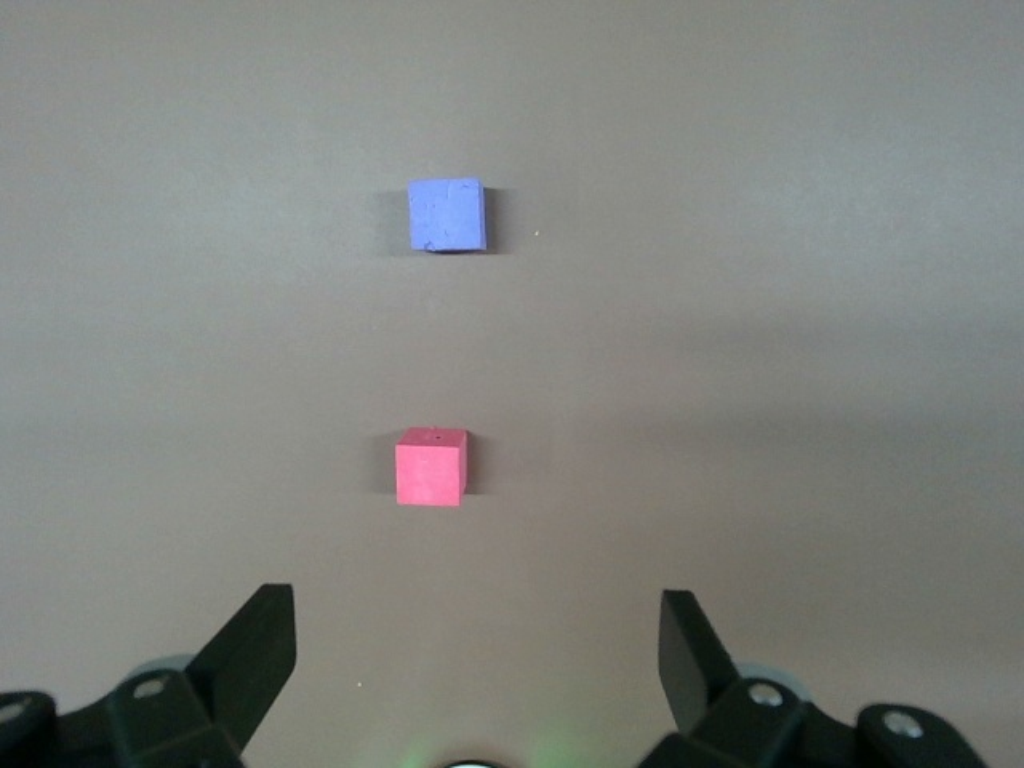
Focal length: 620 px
the purple cube @ (445, 207) distance from viewpoint (inches): 21
distance camera to the red-pink cube @ (428, 452) (inches): 23
the red-pink cube @ (428, 452) ↔ the purple cube @ (445, 207) distance (inches): 9
